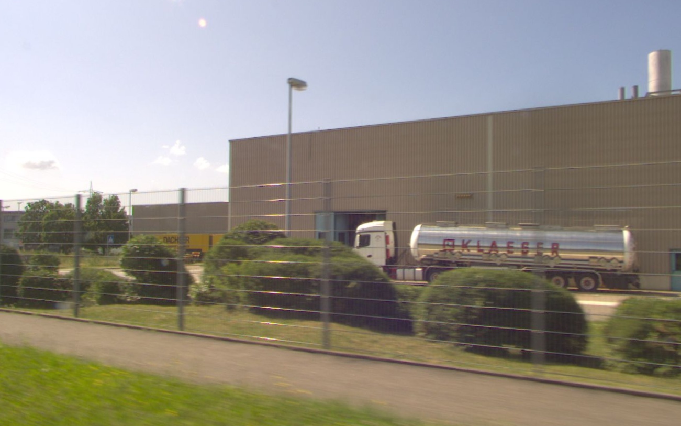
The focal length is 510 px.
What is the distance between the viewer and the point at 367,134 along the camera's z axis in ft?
119

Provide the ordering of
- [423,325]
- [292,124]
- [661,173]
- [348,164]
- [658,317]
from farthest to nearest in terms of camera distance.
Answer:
1. [348,164]
2. [661,173]
3. [292,124]
4. [423,325]
5. [658,317]

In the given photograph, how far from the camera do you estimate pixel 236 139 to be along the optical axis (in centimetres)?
4111

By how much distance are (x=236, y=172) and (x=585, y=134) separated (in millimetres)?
24867

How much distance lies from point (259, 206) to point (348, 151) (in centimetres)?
831

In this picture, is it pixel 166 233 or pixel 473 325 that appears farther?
pixel 473 325

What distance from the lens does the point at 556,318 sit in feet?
28.8

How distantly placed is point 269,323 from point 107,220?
3412mm

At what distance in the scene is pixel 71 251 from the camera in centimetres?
895

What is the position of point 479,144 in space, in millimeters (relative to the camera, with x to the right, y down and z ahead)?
(8747, -4134, 32914)

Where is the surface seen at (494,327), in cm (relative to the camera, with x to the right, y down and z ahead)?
(251, 180, 843)

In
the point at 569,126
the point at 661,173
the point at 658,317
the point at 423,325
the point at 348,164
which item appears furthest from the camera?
the point at 348,164

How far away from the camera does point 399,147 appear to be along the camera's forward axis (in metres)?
35.2

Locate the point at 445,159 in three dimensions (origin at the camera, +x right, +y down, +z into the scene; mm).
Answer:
(6806, -3318, 33788)

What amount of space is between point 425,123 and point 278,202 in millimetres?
12363

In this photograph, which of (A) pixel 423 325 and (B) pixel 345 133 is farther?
(B) pixel 345 133

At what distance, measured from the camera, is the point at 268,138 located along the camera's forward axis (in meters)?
39.8

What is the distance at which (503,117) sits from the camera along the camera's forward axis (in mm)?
32412

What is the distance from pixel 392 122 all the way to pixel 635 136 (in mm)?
14299

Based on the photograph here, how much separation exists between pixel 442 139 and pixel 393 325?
2555cm

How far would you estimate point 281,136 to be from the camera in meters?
39.3

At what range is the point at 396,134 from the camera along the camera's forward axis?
35.4 m

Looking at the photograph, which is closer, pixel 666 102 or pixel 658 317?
pixel 658 317
